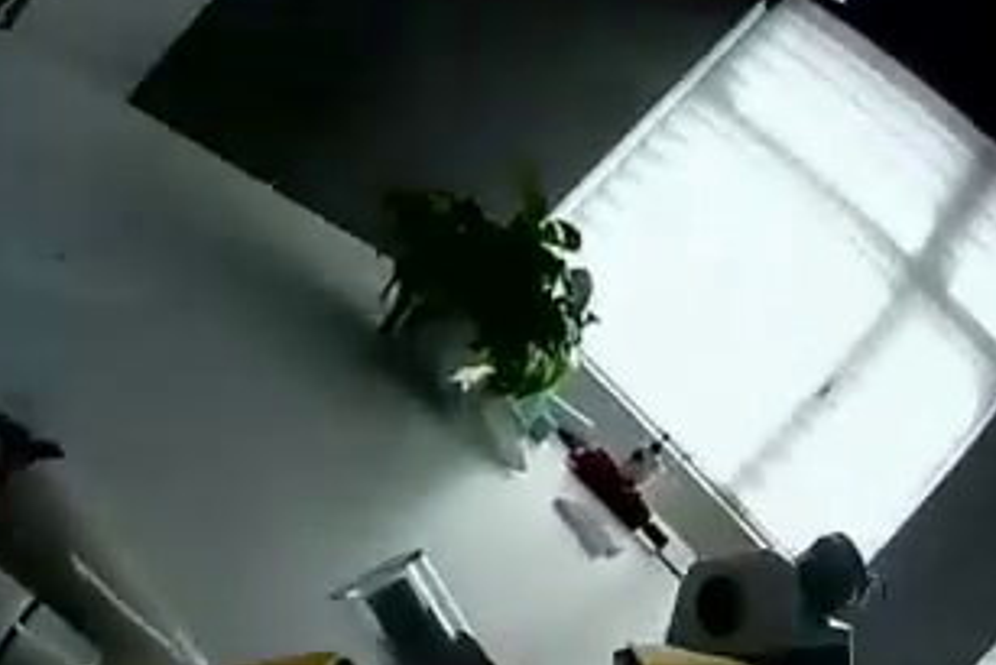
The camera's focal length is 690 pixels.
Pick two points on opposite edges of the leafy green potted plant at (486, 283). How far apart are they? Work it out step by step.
Real span ≈ 29.6 cm
Edge pixels: (486, 215), (486, 394)
Span in the image = 394 − 215 = 179 px
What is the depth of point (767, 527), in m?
2.271
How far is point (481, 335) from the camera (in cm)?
101.5
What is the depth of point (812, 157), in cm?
245.2
